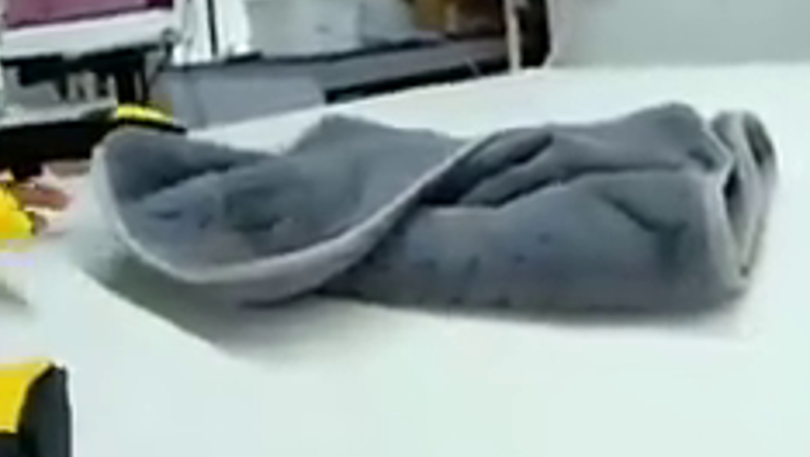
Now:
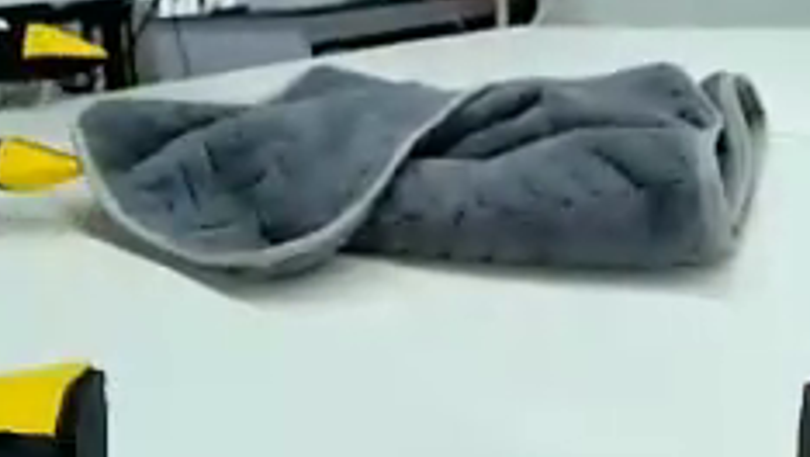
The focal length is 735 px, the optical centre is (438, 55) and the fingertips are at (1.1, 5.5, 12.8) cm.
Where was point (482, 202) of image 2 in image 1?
[494, 249]
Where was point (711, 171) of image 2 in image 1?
[719, 213]
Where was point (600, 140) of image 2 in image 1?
[610, 185]
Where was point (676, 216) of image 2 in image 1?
[685, 258]
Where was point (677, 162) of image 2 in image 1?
[686, 205]
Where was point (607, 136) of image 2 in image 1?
[617, 181]
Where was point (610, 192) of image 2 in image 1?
[620, 236]
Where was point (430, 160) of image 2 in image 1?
[442, 209]
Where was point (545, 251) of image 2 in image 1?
[557, 294]
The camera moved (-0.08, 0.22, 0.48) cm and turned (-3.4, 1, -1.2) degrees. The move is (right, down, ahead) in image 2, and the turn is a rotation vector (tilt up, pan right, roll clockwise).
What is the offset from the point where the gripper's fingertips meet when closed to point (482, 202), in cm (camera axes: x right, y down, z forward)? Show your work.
In image 1: (494, 249)
Lens distortion: small
With the camera's turn undone = (494, 249) rotated by (3.4, -1, 1.2) degrees = (477, 204)
Shift in x = 477 - 482 = -5 px, too small to triangulate
Depth by eye ≈ 26.0 cm
Right of the camera = (x - centre x) * depth / focal length = (482 - 438) * 26.0 / 735 = 1.6 cm
Down from the camera = (y - centre y) * depth / focal length = (202 - 55) * 26.0 / 735 = 5.2 cm
From the fingertips = (right, down, depth) - fingertips = (1.6, 5.2, 26.0) - (1.1, 5.5, 12.8) = (0.5, -0.3, 13.2) cm
Would the fingertips close on that exact spot? no
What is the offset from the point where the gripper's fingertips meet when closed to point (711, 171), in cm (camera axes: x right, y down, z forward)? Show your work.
In image 1: (719, 213)
Lens distortion: too large to triangulate
Depth by eye ≈ 22.6 cm
Right of the camera ≈ 8.9 cm
Down from the camera ≈ 3.8 cm
From the fingertips = (right, down, depth) - fingertips = (8.9, 3.8, 22.6) - (1.1, 5.5, 12.8) = (7.8, -1.7, 9.8) cm
Would the fingertips close on that exact spot? no
